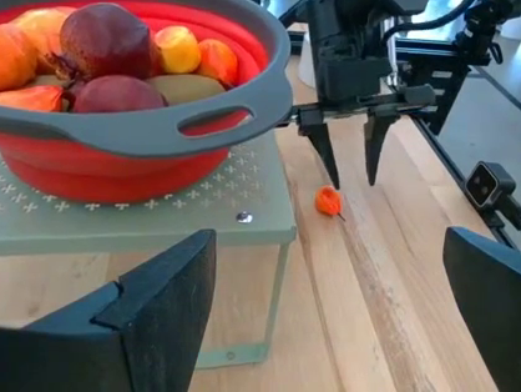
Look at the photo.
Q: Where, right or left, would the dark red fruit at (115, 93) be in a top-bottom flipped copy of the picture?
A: Left
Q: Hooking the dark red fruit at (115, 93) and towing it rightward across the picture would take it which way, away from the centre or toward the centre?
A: Toward the centre
